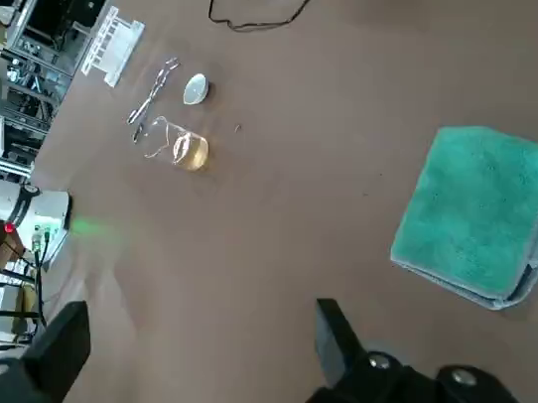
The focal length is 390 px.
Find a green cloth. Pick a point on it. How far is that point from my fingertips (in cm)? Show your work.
Where the fingertips would meet: pixel (205, 301), depth ≈ 15.6 cm
Green cloth: pixel (467, 231), depth ≈ 34.3 cm
Forward = object depth − fingertip depth = 34.3 − 15.6 = 18.7 cm
Right of the fingertips ≈ 22.5 cm
Down from the fingertips ≈ 0.4 cm
Total distance = √(forward² + right² + down²) = √(18.7² + 22.5² + 0.4²) = 29.3 cm
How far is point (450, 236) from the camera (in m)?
0.353
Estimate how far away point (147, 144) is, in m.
0.914
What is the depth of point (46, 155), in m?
1.596
